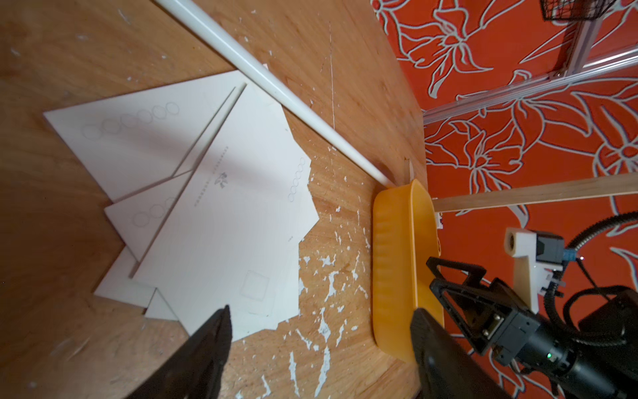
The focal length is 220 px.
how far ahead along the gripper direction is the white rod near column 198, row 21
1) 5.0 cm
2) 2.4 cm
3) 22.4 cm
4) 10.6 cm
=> 4)
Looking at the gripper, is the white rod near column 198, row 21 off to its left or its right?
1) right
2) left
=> 2)
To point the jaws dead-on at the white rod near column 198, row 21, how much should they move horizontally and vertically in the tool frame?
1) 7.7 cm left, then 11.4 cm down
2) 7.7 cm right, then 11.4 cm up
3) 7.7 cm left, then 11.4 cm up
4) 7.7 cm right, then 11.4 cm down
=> 3)
